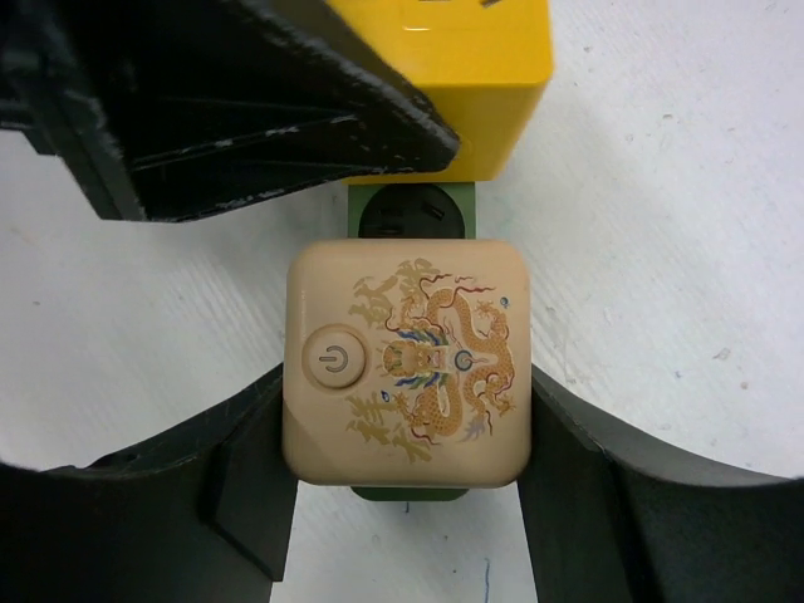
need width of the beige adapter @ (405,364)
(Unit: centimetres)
5.5 cm
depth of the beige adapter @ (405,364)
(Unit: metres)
0.111 m
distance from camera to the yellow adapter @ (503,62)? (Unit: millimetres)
113 mm
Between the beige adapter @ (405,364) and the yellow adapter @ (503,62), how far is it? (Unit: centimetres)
7.3 cm
